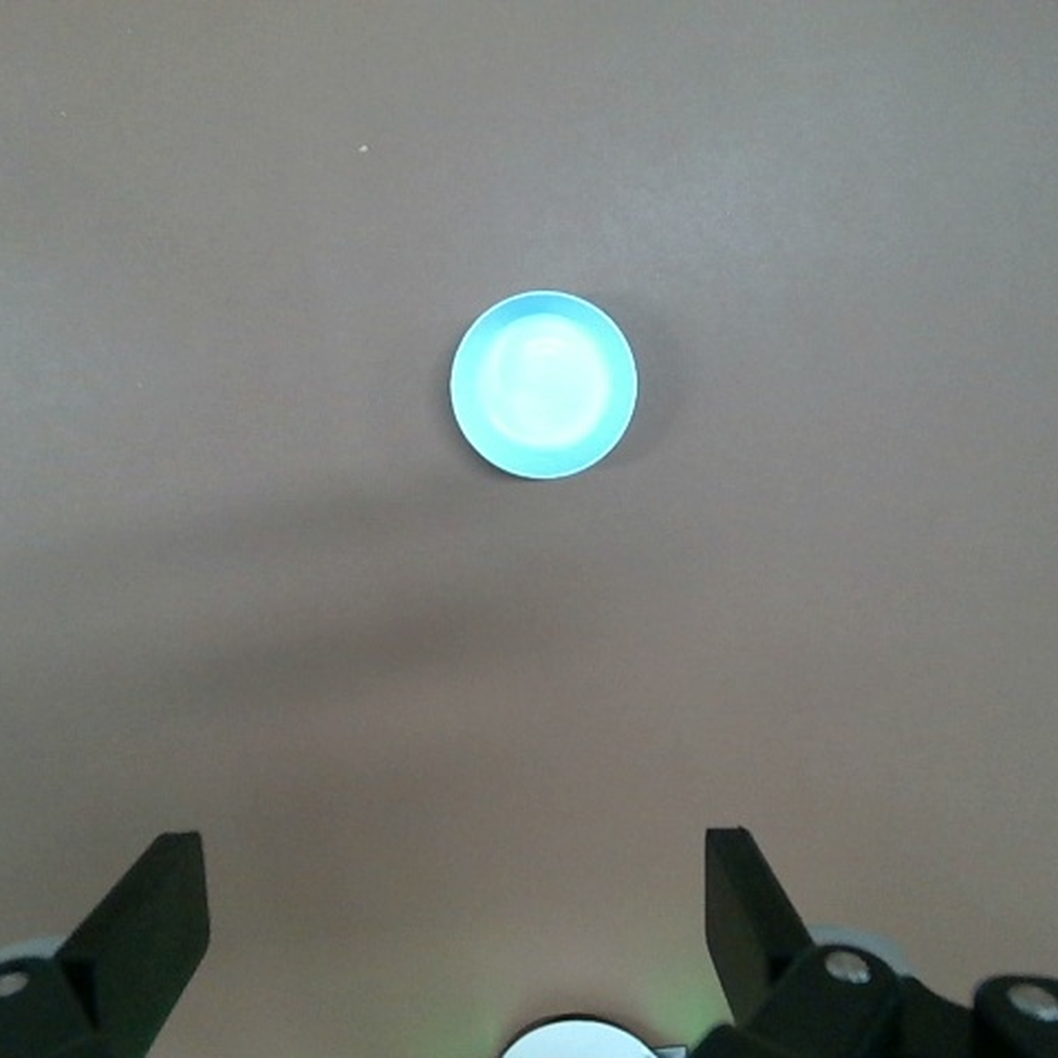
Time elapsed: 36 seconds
Q1. For this image, determine the depth of the blue bowl at (545, 382). (Unit: millimetres) Number only.
A1. 584

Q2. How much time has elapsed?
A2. 36 seconds

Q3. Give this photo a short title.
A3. Light Blue Bowl on a Plain Surface

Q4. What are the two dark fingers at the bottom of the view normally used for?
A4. Gripping and picking up objects

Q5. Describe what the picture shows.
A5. A round, light blue bowl sits on a plain grey-brown surface, with the dark fingers of a gripper at the bottom edge.

Q6. Grasp planning: width of the blue bowl at (545, 382)? (Unit: millimetres) Number only.
A6. 125

